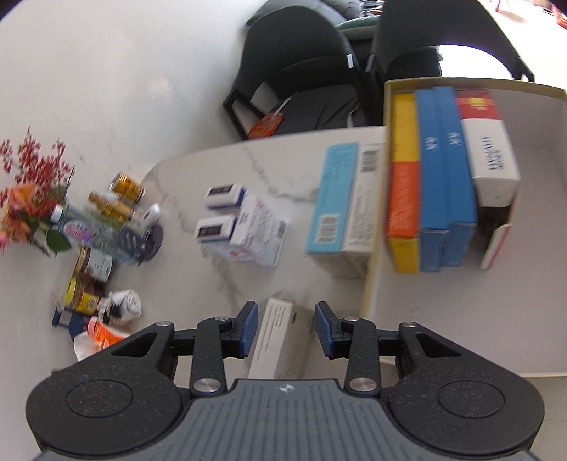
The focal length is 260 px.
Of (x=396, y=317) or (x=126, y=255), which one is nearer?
(x=396, y=317)

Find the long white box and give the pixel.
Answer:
[276, 340]

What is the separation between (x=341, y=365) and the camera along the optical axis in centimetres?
26.7

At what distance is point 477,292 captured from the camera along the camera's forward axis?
8.67 inches

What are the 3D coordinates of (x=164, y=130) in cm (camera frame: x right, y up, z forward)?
(-38.4, 36.5, 72.1)

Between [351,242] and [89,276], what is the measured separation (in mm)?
626

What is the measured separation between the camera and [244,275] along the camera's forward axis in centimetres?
37.9

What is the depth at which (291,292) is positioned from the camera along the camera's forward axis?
0.33 meters

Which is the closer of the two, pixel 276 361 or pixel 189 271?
pixel 276 361

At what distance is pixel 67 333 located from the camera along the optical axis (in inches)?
19.60

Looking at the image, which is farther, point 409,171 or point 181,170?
point 181,170

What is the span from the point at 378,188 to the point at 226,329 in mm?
201

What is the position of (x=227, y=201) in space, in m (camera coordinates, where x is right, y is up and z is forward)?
(-0.075, 0.056, 0.330)

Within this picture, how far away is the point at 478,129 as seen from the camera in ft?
0.59

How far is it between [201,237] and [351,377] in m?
0.29

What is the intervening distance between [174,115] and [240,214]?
65.5cm

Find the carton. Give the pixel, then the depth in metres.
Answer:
(376,283), 0.188 metres

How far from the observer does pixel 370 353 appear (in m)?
0.07

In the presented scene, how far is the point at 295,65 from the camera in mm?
926
